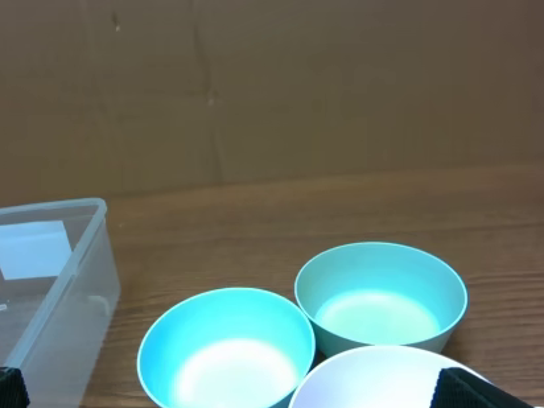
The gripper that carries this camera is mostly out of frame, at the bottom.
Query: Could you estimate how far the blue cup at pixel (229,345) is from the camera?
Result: Roughly 342mm.
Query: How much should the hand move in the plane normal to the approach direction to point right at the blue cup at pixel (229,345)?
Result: Right: 3mm and down: 150mm.
